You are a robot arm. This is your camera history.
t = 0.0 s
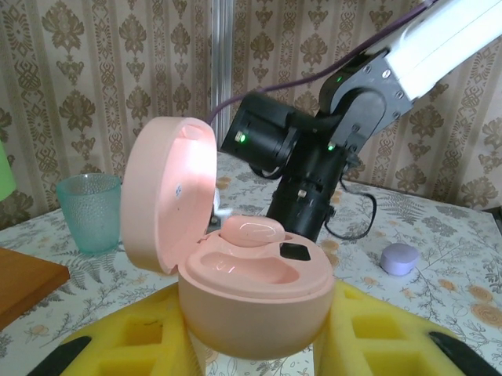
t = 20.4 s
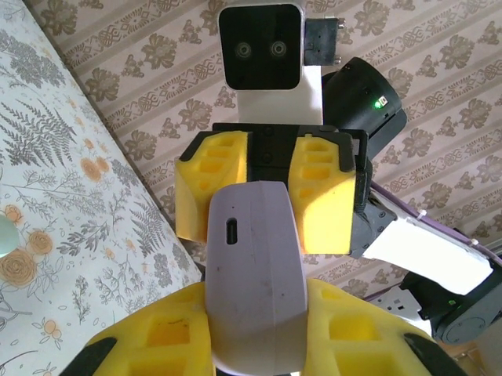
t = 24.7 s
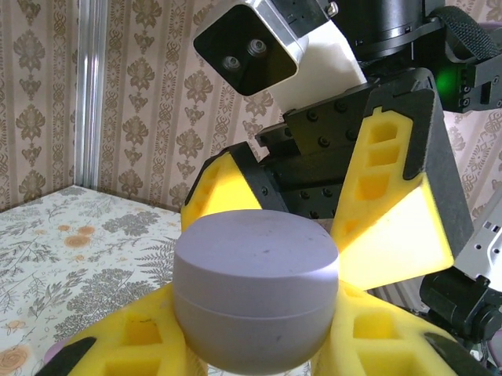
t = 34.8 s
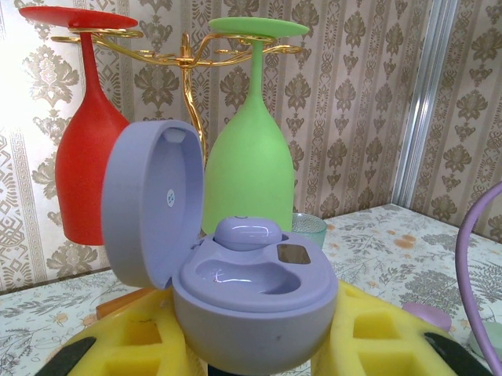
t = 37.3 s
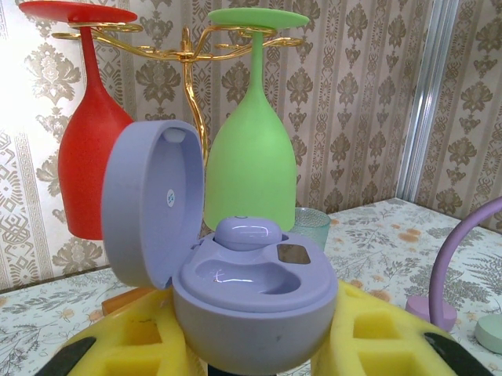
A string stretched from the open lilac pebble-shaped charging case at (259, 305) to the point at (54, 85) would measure 0.462 m.
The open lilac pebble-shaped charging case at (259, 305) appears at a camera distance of 0.057 m.
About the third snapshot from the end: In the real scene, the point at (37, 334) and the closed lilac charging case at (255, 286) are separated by 0.412 m, point to point.
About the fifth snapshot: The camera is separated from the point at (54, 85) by 0.400 m.
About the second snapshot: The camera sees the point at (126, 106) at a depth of 0.631 m.
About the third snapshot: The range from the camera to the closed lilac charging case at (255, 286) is 0.056 m.
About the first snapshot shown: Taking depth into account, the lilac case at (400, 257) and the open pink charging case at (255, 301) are 0.418 m apart.
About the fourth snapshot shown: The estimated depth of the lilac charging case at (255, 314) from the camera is 0.056 m.
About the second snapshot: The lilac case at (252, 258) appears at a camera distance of 0.076 m.
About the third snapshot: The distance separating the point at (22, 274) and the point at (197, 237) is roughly 0.491 m.
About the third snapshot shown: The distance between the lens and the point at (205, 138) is 0.726 m.
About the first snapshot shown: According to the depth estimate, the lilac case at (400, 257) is 0.417 m from the camera.
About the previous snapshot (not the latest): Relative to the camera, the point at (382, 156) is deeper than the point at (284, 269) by 0.763 m.
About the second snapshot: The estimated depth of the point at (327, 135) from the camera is 0.150 m.
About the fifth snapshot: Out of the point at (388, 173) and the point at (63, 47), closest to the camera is the point at (63, 47).
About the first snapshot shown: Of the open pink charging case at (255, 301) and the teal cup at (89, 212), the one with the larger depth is the teal cup.
